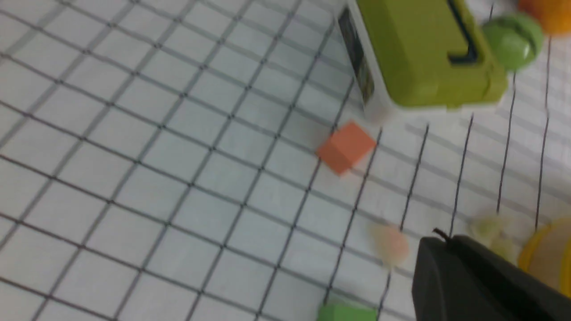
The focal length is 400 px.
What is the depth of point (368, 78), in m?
0.39
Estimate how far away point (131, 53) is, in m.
0.38
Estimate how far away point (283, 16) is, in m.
0.45
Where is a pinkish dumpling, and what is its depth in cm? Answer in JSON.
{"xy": [390, 244], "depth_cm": 36.8}
